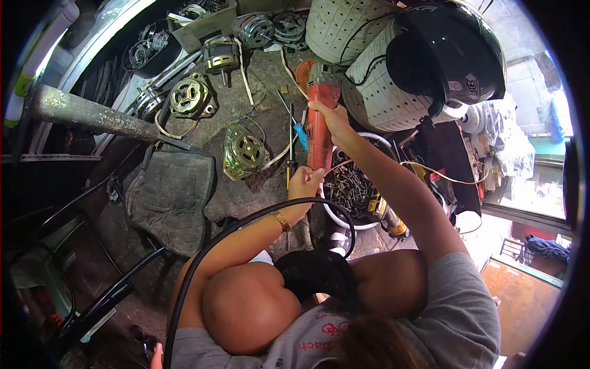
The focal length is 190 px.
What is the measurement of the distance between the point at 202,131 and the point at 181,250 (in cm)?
40.3

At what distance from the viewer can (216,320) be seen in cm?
16.4

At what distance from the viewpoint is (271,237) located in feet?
1.178

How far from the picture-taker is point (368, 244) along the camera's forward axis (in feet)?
2.189

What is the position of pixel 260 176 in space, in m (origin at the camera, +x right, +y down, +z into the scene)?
(-0.086, -0.027, 0.602)

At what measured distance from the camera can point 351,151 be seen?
0.366 metres

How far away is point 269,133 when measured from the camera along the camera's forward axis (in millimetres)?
595

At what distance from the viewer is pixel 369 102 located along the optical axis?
0.447 metres

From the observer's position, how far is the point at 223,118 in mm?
584

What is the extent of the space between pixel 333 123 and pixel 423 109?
0.213 metres

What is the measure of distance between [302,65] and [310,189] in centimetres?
31.2

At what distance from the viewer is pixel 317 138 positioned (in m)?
0.409

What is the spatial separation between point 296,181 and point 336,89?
22.5cm

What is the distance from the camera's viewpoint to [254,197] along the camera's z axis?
59.6 centimetres

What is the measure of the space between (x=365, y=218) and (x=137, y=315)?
124.2 cm

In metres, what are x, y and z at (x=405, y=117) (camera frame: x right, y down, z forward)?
(0.296, -0.169, 0.389)

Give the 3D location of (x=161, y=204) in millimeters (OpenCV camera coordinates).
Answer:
(-413, 63, 517)

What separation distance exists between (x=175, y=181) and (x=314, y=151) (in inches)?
17.36
